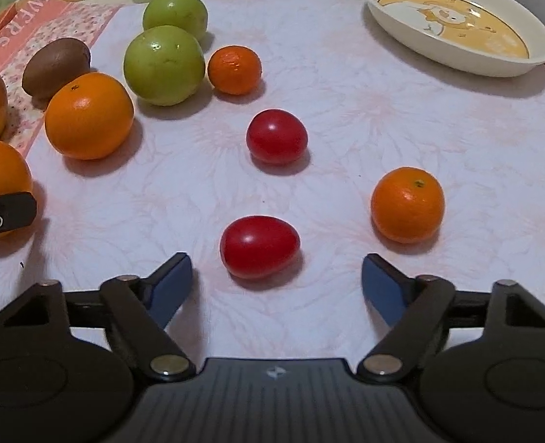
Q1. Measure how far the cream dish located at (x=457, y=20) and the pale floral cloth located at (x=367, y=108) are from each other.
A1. Around 19.2 cm.

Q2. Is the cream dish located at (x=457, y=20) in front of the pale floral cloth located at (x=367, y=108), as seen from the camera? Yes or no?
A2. no

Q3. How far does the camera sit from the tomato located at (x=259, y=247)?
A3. The depth is 15.4 cm.

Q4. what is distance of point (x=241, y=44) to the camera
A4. Roughly 27.5 cm from the viewpoint.

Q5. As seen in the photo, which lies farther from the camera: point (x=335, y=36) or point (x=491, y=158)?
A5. Point (x=335, y=36) is further.

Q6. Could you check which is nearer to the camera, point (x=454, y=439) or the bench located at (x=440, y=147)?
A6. Point (x=454, y=439) is nearer.

